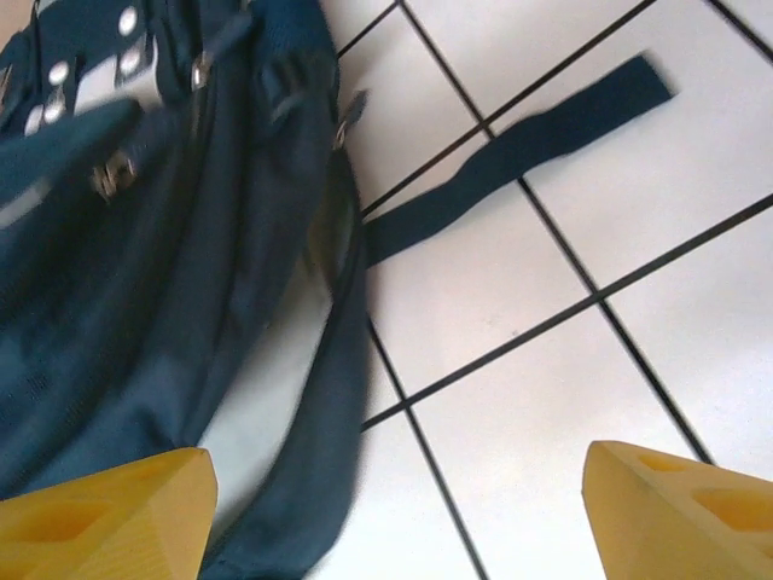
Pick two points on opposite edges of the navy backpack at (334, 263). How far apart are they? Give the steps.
Real size ≈ 25.9 cm
Edges: (334, 48), (334, 541)
Size in the image = 541 − 48 = 493 px
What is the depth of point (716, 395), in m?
0.172
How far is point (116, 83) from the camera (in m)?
0.289
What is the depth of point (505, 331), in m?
0.212
